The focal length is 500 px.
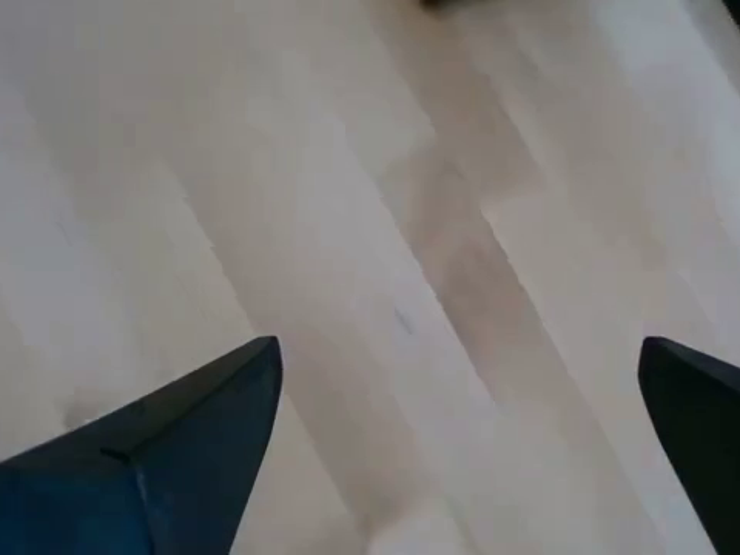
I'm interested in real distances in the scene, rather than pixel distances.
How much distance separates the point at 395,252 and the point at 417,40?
12.9 centimetres

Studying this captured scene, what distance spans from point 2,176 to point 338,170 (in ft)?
0.53

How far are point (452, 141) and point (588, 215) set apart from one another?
0.301 ft

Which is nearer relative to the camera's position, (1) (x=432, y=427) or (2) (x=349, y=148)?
(1) (x=432, y=427)

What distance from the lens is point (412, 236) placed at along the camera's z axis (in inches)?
10.85

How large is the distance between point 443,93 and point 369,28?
5.7 centimetres

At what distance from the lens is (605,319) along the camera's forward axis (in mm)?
279

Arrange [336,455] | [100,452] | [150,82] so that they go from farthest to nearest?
1. [150,82]
2. [336,455]
3. [100,452]

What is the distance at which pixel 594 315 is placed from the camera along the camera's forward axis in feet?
0.91

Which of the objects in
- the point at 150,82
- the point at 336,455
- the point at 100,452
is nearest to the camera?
the point at 100,452

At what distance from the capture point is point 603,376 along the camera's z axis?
0.27m

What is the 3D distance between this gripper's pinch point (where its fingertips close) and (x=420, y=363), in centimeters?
16.0

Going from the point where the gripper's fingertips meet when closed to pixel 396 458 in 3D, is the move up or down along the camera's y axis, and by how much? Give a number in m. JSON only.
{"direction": "down", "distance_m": 0.074}

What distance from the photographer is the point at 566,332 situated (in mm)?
275

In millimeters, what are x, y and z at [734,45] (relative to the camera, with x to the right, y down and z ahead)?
(249, -159, 318)

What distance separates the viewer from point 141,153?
0.27 metres

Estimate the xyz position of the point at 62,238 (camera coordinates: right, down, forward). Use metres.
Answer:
(-0.149, -0.019, 0.259)

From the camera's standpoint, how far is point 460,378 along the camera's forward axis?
266 millimetres

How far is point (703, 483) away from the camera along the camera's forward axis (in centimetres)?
8.8

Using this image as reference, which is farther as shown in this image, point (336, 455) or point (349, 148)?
point (349, 148)

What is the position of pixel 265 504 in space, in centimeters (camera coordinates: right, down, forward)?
(-4.9, 10.9, 24.7)

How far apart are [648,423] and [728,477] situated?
22.0 centimetres

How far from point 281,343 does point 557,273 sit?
6.19 inches

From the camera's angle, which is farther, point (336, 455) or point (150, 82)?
point (150, 82)

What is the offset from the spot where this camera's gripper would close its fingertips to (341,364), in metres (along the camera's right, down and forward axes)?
(-0.035, 0.027, 0.154)

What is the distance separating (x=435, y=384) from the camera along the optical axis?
0.26 meters

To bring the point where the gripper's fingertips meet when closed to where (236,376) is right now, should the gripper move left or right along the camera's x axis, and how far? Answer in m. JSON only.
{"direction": "left", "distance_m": 0.043}
